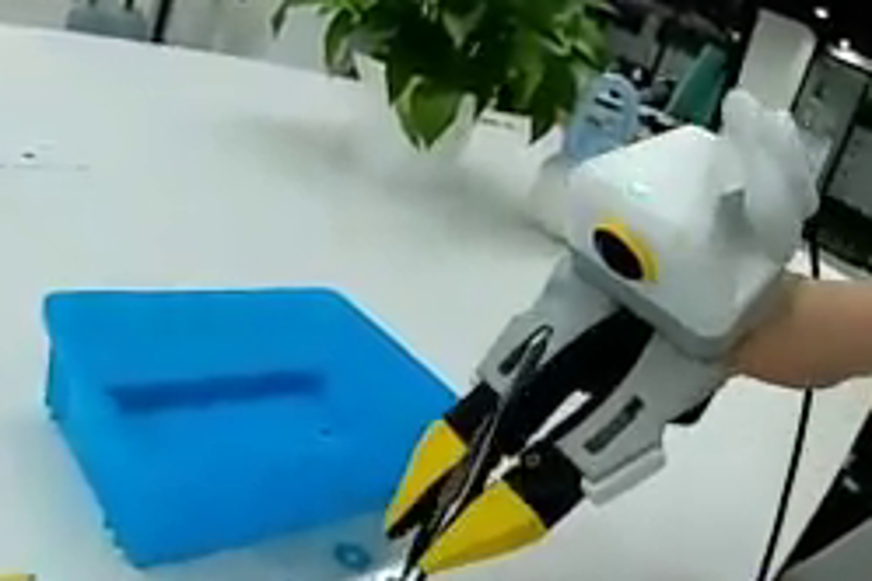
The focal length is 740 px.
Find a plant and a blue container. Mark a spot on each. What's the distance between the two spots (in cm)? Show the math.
Plant: pixel (478, 19), depth ≈ 73.2 cm
Blue container: pixel (229, 414), depth ≈ 34.6 cm
Gap in the image plane ≈ 35.1 cm
Depth gap = 73.2 − 34.6 = 38.6 cm
Total distance = √(gap in the image plane² + depth gap²) = √(35.1² + 38.6²) = 52.2 cm
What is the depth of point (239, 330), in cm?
36.3
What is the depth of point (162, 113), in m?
0.790
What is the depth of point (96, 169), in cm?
58.1
